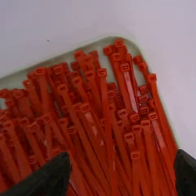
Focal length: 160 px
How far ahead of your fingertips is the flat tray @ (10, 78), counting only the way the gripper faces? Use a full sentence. For the fingertips to be even with the flat tray @ (10, 78), the arm must advance 8.8 centimetres.
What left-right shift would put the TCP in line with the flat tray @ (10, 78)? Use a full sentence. Seen from the wrist camera, the flat tray @ (10, 78) is offset from the fingertips by 11.4 centimetres to the left.
